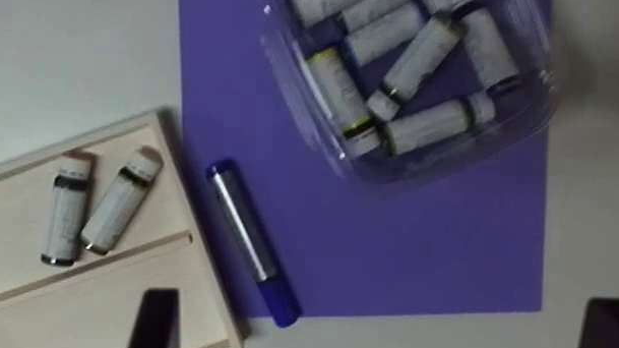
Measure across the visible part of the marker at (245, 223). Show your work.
True size ≈ 12.8 cm
Endpoints: (218, 162), (290, 324)
Apparent size = √((290 − 218)² + (324 − 162)²) = 177 px
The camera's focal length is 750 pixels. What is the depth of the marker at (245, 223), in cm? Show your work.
Depth = focal length × true size ÷ apparent size = 750 × 12.8 ÷ 177 = 54.2 cm
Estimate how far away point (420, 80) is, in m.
0.499
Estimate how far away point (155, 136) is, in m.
0.532
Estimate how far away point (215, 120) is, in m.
0.533
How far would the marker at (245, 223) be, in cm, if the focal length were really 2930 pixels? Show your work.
Depth = focal length × true size ÷ apparent size = 2930 × 12.8 ÷ 177 = 211.9 cm
